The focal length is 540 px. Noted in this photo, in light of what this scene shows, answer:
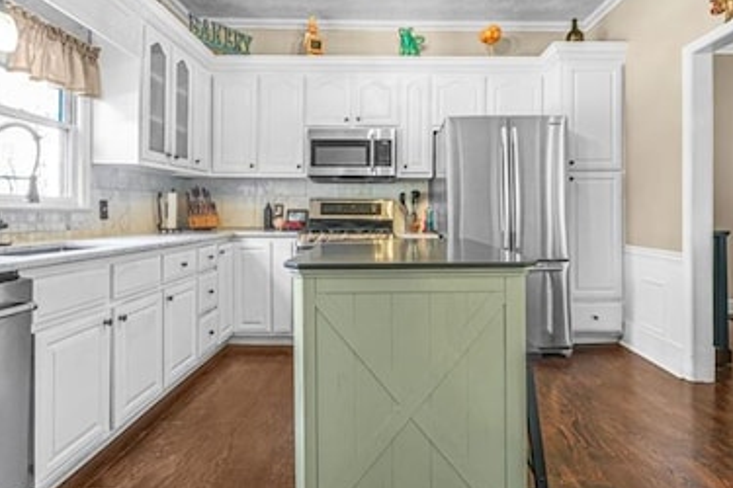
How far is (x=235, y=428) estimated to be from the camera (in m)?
2.80

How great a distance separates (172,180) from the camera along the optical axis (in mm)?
4657

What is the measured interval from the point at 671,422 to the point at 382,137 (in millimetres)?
2883

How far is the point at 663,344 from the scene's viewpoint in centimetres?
361

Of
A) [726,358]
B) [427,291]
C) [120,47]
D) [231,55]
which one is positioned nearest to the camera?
[427,291]

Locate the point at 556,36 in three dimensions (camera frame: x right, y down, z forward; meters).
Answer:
(1.75, -1.92, 4.80)

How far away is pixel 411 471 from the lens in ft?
5.46

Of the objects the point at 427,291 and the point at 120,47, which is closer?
the point at 427,291

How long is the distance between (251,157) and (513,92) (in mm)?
2296

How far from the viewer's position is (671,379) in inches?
133

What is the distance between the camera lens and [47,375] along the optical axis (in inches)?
79.5

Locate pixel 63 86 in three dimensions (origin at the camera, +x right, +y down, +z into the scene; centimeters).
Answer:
(-161, -85, 292)

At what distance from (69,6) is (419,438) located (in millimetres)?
2458

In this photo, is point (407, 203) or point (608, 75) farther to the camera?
point (407, 203)

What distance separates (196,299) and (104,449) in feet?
3.76

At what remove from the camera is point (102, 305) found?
2.37m

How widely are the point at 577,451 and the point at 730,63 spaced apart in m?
4.65

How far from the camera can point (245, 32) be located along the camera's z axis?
4844 mm

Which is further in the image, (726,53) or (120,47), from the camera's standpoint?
(726,53)

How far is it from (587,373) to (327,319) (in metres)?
2.51

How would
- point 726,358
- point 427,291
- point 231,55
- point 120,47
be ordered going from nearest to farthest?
point 427,291 < point 120,47 < point 726,358 < point 231,55

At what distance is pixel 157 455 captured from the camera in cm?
251

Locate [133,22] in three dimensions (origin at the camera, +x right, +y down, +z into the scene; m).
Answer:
(-1.37, -1.32, 3.21)
